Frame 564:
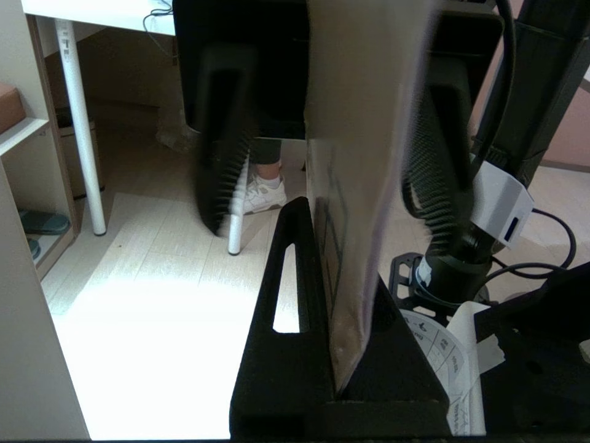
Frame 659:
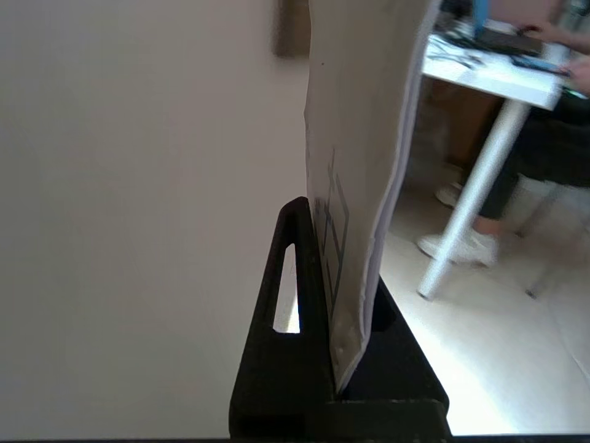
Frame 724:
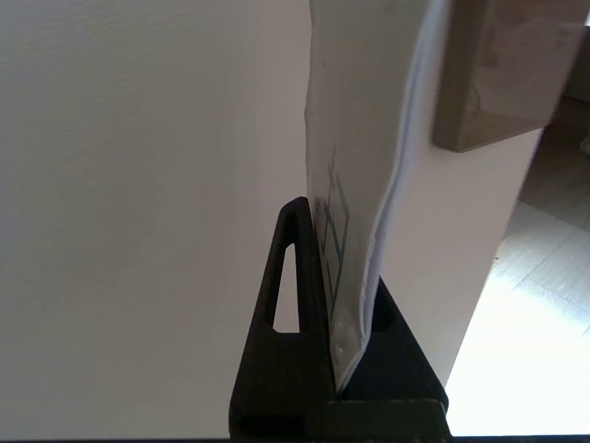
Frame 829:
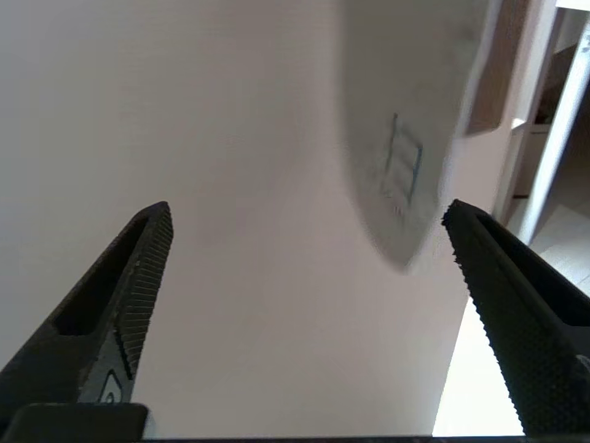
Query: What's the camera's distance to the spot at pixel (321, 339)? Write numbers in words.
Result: One foot.
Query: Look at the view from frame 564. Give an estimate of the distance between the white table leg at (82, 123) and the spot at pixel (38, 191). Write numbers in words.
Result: One foot.
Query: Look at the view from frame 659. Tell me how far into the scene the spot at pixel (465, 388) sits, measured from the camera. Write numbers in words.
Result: Four feet.
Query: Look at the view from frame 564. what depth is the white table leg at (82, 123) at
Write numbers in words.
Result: Four feet.
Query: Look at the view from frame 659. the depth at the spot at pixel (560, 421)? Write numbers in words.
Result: Four feet.
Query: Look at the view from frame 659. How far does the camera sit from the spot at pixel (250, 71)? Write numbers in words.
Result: One foot.
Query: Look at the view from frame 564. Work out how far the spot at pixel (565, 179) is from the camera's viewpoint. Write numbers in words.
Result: Eight feet.
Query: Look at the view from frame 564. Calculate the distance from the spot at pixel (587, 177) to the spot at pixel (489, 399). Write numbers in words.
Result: Nine feet.
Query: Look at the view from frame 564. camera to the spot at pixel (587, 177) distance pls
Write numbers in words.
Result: Eight feet.
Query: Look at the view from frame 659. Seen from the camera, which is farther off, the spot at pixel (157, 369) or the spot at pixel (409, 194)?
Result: The spot at pixel (409, 194).
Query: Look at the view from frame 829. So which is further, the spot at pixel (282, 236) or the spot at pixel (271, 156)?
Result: The spot at pixel (282, 236).
